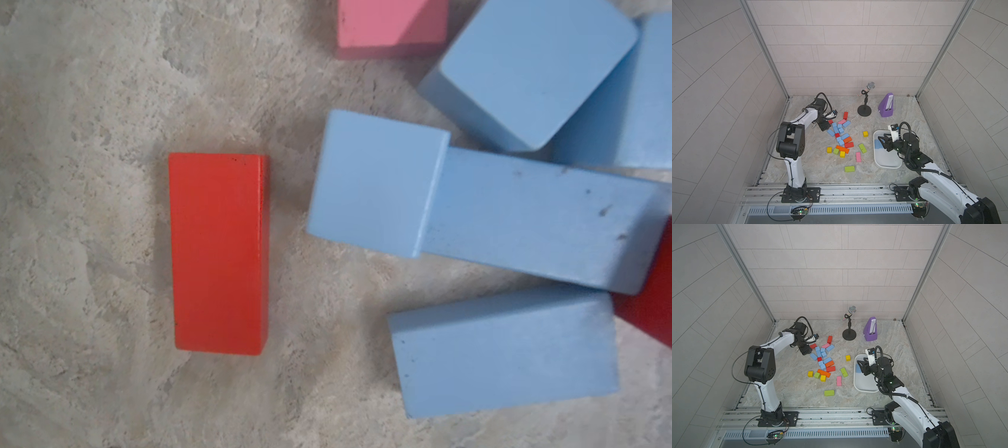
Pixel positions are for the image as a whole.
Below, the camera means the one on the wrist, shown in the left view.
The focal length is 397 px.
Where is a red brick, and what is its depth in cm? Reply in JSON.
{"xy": [217, 251], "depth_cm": 12.1}
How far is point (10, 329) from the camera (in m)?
0.155
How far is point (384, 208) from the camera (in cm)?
9.8
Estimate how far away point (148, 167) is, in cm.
13.5
